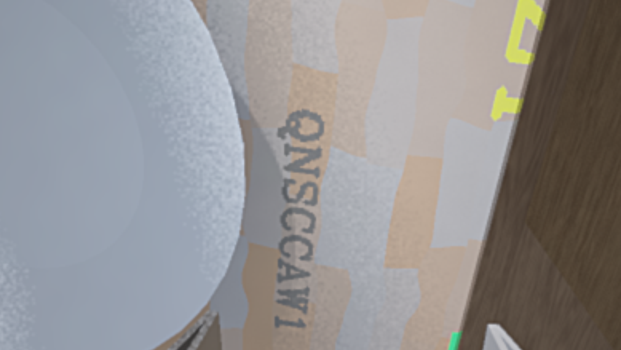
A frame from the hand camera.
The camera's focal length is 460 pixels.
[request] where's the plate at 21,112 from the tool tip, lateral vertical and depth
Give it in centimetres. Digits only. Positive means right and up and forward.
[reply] [-11.7, 5.9, 4.7]
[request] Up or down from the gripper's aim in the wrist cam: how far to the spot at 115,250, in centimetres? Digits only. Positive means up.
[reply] 0.6
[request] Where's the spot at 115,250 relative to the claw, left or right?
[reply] left
